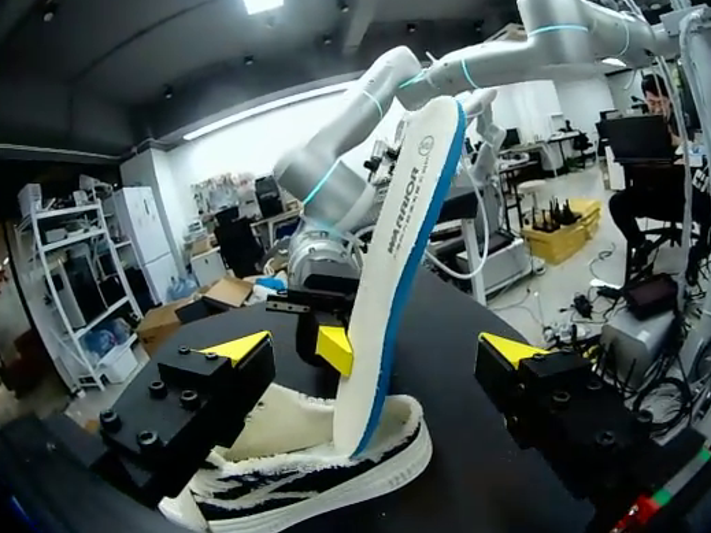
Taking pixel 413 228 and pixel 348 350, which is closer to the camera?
pixel 413 228

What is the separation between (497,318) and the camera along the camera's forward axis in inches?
13.80

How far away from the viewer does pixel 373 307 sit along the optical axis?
170mm

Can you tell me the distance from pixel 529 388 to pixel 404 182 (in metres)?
0.12

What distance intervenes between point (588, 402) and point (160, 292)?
13.949 ft

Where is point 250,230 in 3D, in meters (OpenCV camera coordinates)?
(-1.322, -0.421, 3.437)

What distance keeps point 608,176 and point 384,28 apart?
4242mm

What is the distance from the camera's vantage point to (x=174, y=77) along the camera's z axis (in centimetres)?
299.5

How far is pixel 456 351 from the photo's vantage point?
1.052 feet

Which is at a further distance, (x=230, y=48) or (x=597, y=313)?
(x=230, y=48)

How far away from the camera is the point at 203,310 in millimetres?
1325

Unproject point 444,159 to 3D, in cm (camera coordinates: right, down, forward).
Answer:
(3.9, -4.7, 11.7)

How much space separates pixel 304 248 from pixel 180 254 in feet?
14.85

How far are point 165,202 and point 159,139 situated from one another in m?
1.10

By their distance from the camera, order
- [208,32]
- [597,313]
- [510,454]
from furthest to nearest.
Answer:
[208,32] → [597,313] → [510,454]

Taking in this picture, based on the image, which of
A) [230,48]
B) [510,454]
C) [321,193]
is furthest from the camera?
[230,48]

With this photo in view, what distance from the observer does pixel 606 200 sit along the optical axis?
96.72 inches

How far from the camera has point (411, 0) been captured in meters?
2.72

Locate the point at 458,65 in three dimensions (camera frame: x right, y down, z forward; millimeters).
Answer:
(198, -393, 442)

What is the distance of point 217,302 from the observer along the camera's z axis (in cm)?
132.2

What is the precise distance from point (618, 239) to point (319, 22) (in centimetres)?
436.7

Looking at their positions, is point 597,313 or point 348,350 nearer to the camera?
point 348,350

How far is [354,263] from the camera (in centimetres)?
37.7
